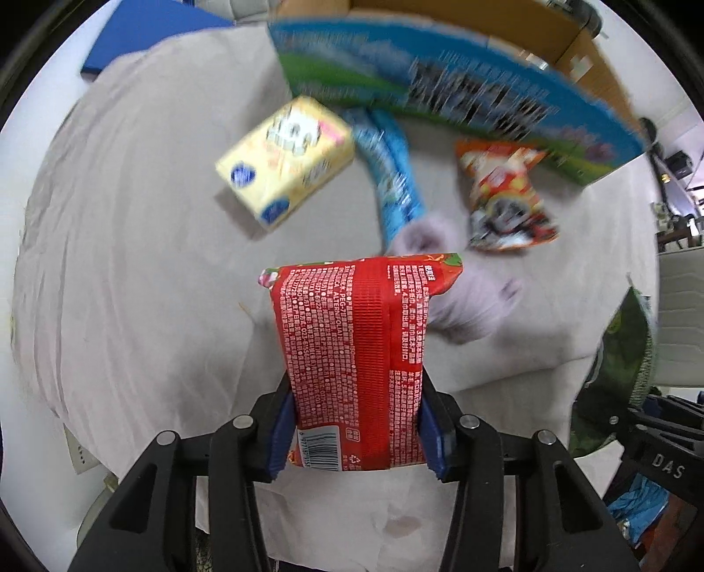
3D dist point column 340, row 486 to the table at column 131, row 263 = 24.5 cm
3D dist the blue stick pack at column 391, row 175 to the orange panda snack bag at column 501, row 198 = 8.5 cm
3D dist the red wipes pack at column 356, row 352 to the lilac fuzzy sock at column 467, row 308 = 9.4 cm
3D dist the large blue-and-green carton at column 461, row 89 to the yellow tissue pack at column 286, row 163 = 14.0 cm
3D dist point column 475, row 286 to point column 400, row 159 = 10.3 cm
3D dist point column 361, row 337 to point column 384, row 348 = 0.8 cm
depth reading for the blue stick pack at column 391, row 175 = 17.2 cm
